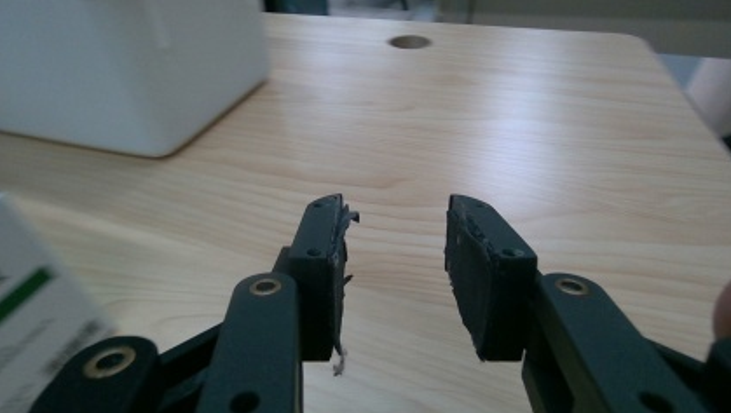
please estimate depth for the spot at pixel (x=110, y=182)
Report lengths in centimetres. Number only.

23.9

How far away does the spot at pixel (x=616, y=262) sit from the point where this was shot (centimetres)? Number only.

17.9

Let me know how far beyond the spot at pixel (x=74, y=305) the spot at pixel (x=656, y=143) sits along the viewing direction. Report lengths in centimetres. Number only.

13.1

Please report the distance between the lens and the spot at pixel (x=337, y=385). Report lengths in centimetres. Number only.

13.9

I'm trying to figure out if the spot at pixel (x=332, y=89) or the spot at pixel (x=351, y=178) is closer to the camera. Which?

spot at pixel (x=351, y=178)

If I drew a straight line from the spot at pixel (x=110, y=182) to the spot at pixel (x=332, y=89), how long would it be (centimetres)? Number only.

18.6

